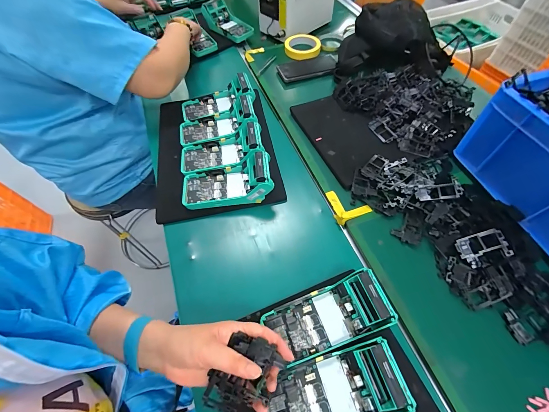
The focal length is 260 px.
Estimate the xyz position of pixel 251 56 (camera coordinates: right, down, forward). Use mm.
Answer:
(-68, -445, 772)

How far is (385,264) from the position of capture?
0.422 metres

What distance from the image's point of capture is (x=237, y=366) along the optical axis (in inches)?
10.87

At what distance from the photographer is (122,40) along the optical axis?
49.0cm

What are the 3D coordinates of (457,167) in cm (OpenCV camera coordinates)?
(36.7, -7.7, 51.8)

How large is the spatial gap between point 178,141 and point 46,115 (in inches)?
11.26

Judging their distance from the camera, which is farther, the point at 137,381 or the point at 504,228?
the point at 504,228

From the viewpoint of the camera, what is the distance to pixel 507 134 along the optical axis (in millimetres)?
417

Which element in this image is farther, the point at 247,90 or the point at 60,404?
the point at 247,90

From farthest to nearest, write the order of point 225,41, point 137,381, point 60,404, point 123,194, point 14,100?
point 225,41
point 123,194
point 14,100
point 137,381
point 60,404

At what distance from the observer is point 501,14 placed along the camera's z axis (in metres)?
1.760

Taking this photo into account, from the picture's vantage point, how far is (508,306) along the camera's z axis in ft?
1.211

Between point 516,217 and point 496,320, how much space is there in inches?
7.15

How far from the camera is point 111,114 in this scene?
0.643 m

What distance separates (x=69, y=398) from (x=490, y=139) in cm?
65.1

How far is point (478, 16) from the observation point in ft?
5.909

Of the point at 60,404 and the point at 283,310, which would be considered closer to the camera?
the point at 60,404

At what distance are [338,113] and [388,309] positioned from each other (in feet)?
1.441

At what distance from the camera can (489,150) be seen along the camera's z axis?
1.488 feet

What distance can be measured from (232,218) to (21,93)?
48.5 cm

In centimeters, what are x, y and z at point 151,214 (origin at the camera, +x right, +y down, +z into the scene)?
(-61.0, 4.4, 128.5)

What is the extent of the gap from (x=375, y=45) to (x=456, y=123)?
26.9 cm

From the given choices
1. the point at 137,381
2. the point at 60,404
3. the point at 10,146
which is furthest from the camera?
the point at 10,146
